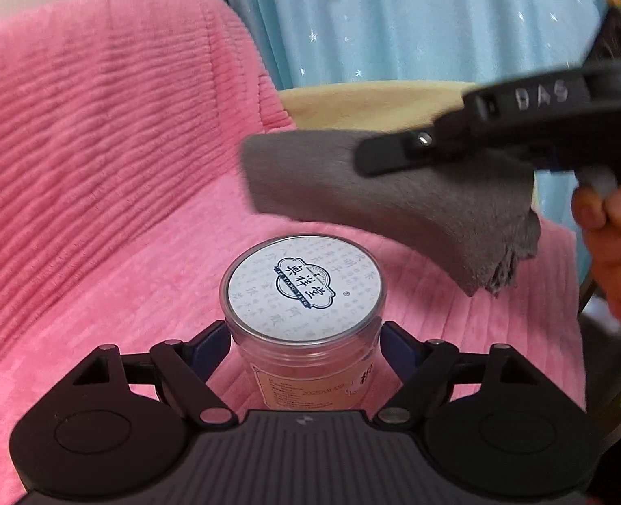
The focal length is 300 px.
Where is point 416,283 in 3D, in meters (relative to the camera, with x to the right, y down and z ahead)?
(0.095, 0.027, 0.269)

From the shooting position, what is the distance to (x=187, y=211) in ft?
1.559

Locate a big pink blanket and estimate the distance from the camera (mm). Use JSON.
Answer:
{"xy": [102, 185], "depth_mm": 378}

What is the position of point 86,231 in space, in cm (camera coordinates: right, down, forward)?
(-32.1, -3.2, 36.6)

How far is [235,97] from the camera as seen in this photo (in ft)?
1.768

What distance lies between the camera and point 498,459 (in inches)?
1.67

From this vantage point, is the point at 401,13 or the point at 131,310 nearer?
the point at 131,310

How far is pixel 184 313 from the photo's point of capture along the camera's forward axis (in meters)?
0.285

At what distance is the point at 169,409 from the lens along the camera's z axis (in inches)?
2.40

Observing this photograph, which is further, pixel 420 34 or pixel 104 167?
pixel 420 34

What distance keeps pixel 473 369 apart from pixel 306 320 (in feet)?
0.216

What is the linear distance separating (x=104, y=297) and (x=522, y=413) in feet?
1.322

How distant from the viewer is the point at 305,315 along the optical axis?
12.4 centimetres

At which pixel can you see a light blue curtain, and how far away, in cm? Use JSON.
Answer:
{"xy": [407, 35], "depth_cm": 46.8}

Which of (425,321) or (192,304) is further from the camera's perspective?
(192,304)

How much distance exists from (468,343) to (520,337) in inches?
1.80

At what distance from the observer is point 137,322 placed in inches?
11.08

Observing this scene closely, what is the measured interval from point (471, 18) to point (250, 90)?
444 millimetres

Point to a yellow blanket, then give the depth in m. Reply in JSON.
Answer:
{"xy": [366, 103], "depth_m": 0.506}

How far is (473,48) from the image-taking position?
419mm
